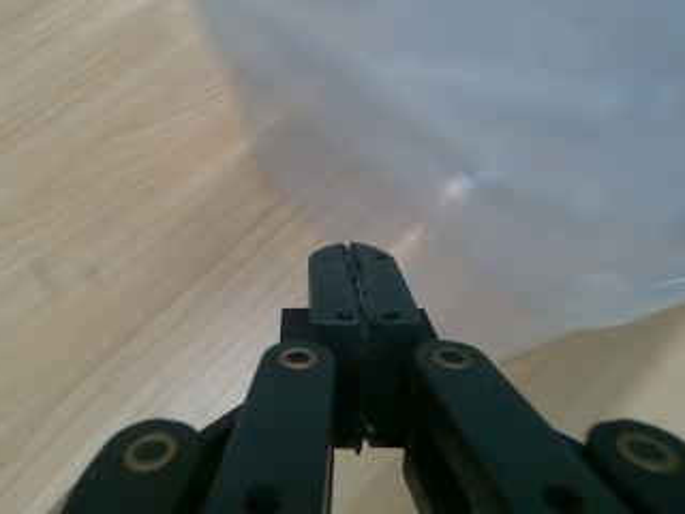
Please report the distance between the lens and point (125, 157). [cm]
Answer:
25.3 cm.
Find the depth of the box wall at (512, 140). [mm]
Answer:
266 mm.
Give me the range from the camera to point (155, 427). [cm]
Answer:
5.9 cm.
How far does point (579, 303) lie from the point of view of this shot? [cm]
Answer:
23.0 cm.
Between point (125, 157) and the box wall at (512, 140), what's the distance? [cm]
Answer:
21.7 cm.
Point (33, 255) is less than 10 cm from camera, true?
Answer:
No.
